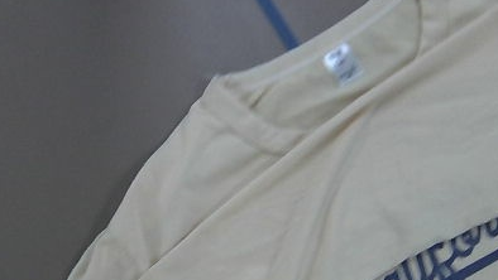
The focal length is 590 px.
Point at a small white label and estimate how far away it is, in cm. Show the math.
Location: (340, 61)
Endpoints: (334, 49), (351, 80)
Span in the image = sqrt((351 - 334)^2 + (80 - 49)^2) = 35 px
Actual span: about 2.6 cm
Depth = focal length * actual span / span in the image = 590 * 2.6 / 35 = 43.8 cm
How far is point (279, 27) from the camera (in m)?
0.433
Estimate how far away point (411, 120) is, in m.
0.415
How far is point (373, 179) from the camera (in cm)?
40.8
